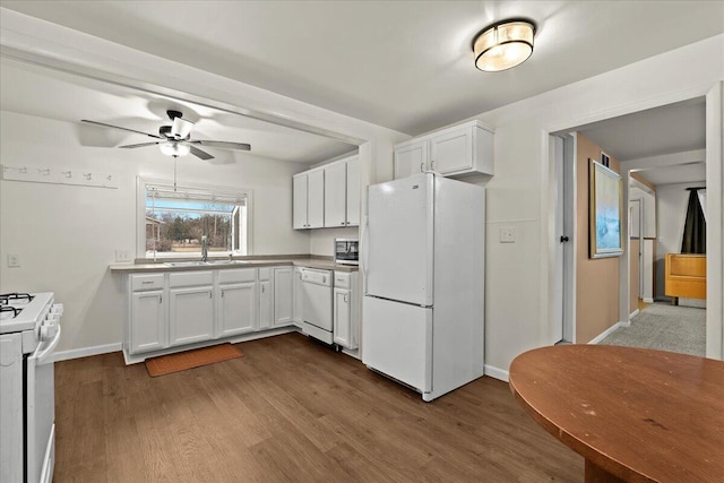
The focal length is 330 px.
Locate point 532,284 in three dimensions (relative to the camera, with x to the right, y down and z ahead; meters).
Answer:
(1.37, 0.35, 2.67)

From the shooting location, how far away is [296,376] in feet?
9.62

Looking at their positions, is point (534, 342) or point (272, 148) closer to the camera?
point (534, 342)

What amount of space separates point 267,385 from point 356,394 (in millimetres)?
761

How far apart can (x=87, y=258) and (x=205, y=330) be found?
1382mm

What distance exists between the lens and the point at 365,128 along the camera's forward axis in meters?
3.23

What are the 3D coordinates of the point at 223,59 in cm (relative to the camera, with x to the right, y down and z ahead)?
(-89, -117, 213)

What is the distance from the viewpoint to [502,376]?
283 centimetres

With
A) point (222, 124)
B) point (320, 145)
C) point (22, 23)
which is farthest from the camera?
point (320, 145)

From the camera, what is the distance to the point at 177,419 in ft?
7.34

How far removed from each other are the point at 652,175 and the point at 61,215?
8367 mm

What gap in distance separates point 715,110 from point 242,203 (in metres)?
4.46

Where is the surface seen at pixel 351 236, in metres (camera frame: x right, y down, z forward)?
(-0.14, -0.06, 4.25)

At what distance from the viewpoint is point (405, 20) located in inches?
69.3

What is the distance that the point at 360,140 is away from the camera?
323cm

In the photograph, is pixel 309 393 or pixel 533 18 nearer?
pixel 533 18

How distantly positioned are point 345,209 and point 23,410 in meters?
3.05

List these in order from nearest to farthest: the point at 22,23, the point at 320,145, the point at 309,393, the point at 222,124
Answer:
the point at 22,23, the point at 309,393, the point at 222,124, the point at 320,145

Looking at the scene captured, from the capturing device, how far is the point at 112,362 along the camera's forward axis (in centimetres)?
321

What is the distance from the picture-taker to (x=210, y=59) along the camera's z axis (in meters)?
2.13

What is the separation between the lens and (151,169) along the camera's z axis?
3732 mm

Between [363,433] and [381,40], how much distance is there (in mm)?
2385

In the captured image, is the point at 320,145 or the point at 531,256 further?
the point at 320,145
